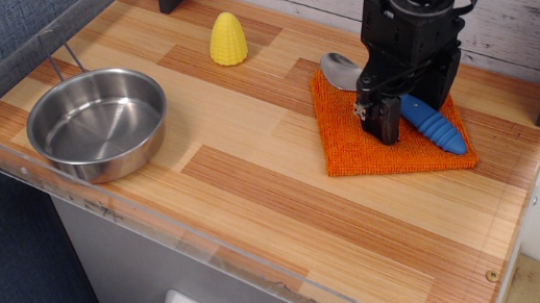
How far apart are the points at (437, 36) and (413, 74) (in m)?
0.03
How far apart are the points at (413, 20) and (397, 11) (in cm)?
1.2
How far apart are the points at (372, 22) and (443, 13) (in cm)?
5.3
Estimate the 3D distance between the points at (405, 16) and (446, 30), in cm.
5.8
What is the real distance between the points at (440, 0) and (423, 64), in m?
0.05
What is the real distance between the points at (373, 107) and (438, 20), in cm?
6.9
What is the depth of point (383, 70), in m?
0.41
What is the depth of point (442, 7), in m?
0.38
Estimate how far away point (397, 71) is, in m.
0.41
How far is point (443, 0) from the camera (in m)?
0.39
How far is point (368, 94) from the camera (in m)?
0.41
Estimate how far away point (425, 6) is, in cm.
38.2
